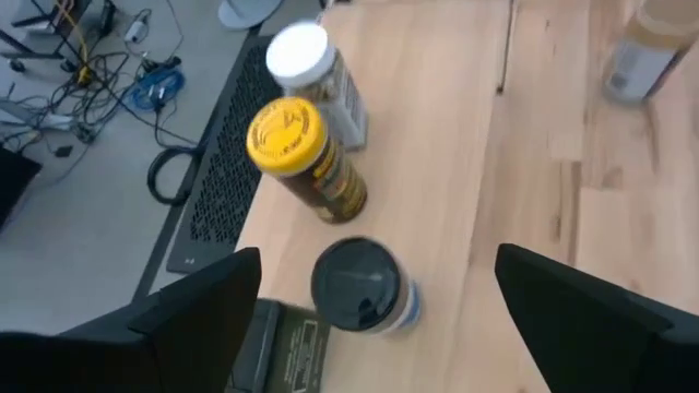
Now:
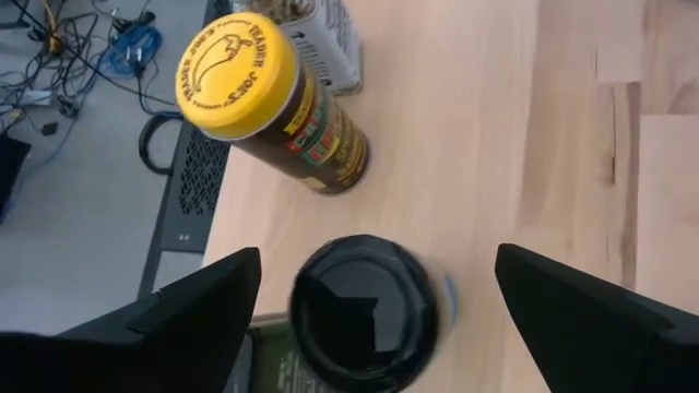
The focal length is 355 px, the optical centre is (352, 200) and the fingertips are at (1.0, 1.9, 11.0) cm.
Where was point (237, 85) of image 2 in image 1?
[289, 143]
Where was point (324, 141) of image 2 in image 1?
[337, 183]
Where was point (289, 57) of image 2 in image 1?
[323, 128]
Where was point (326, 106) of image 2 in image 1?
[340, 160]
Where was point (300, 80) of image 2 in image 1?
[327, 142]
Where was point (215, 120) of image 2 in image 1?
[272, 164]
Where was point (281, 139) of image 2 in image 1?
[309, 179]
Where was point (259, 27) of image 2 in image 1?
[306, 108]
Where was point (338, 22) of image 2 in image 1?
[352, 104]
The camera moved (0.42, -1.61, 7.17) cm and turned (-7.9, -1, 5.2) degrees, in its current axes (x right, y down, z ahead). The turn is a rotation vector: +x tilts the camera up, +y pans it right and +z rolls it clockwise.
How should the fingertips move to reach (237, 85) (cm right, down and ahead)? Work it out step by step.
In image 1: (289, 143)
Lens distortion: small
With the camera's turn undone = (289, 143) rotated by (7.9, 1, -5.2) degrees = (286, 98)
Shift in x = 286 - 237 = 49 px
Pixels from centre = 286 - 352 = -66 px
Depth = (focal length * move right - pixels from centre * move ahead) / shift = (355 * 0.42 - (-66) * 7.17) / 49 = (149.1 - (-473.22)) / 49 = 622.32 / 49 = 12.7 cm
Right of the camera = (x - centre x) * depth / focal length = (237 - 352) * 12.7 / 355 = -4.1 cm
Down from the camera = (y - centre y) * depth / focal length = (85 - 200) * 12.7 / 355 = -4.1 cm
From the fingertips = (right, down, depth) - fingertips = (-4.1, -4.1, 12.7) - (1.0, 1.9, 11.0) = (-5.1, -6.0, 1.7) cm
Would closing now pinch that exact spot? no
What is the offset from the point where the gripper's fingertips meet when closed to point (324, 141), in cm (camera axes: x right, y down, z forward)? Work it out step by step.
In image 1: (337, 183)
Lens distortion: small
With the camera's turn undone = (337, 183) rotated by (7.9, 1, -5.2) degrees = (339, 135)
Shift in x = 339 - 324 = 15 px
Pixels from centre = 339 - 352 = -13 px
Depth = (focal length * move right - pixels from centre * move ahead) / shift = (355 * 0.42 - (-13) * 7.17) / 15 = (149.1 - (-93.21)) / 15 = 242.31 / 15 = 16.2 cm
Right of the camera = (x - centre x) * depth / focal length = (324 - 352) * 16.2 / 355 = -1.3 cm
Down from the camera = (y - centre y) * depth / focal length = (141 - 200) * 16.2 / 355 = -2.7 cm
From the fingertips = (right, down, depth) - fingertips = (-1.3, -2.7, 16.2) - (1.0, 1.9, 11.0) = (-2.3, -4.6, 5.2) cm
Would closing now pinch that exact spot? no
